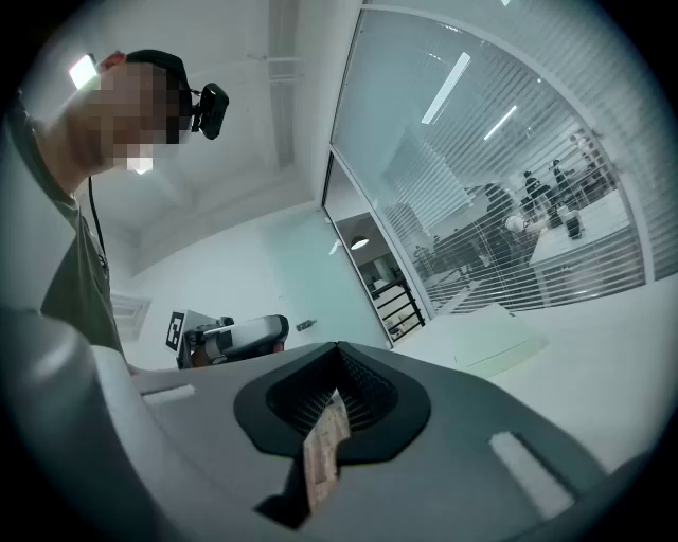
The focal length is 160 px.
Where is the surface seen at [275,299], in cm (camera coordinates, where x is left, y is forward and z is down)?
(71.9, 171.0, 40.1)

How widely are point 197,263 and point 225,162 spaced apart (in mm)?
1445

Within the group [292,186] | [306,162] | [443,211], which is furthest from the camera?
[292,186]

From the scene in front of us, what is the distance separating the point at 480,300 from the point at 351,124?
4.387 feet

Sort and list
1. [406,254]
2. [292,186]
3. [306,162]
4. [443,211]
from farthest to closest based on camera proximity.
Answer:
[292,186]
[306,162]
[406,254]
[443,211]

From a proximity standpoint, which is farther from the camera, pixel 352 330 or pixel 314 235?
pixel 314 235

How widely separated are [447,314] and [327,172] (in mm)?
1674

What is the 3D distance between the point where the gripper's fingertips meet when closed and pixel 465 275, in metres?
0.840

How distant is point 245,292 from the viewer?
1.667 meters

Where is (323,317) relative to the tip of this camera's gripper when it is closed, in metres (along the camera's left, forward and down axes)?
(0.173, 1.638, 0.552)

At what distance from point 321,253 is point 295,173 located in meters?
1.449

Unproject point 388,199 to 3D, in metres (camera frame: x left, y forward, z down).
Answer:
(-0.310, 0.954, -0.409)

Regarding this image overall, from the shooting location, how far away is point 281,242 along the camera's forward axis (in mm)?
1910

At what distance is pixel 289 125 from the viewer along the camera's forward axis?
1.739 m

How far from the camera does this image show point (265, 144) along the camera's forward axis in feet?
6.025

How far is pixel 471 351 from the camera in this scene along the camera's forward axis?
37.5cm

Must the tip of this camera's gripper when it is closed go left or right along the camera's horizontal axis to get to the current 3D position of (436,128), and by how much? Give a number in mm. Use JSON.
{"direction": "right", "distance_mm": 411}

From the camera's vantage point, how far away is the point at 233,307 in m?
1.595

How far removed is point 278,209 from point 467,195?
2.098m

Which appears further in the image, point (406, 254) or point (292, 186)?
point (292, 186)

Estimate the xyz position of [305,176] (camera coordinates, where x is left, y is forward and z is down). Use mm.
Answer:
(500, 2157, -1290)

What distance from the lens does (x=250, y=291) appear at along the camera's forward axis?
66.21 inches

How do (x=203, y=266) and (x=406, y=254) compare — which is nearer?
(x=406, y=254)

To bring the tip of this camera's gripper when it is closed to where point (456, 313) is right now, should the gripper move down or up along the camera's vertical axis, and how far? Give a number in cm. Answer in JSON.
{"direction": "down", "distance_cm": 23.9}

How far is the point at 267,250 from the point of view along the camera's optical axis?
185.4 centimetres

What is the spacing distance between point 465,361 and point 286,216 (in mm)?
2197

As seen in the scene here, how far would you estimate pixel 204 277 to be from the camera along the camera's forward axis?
1.617 m
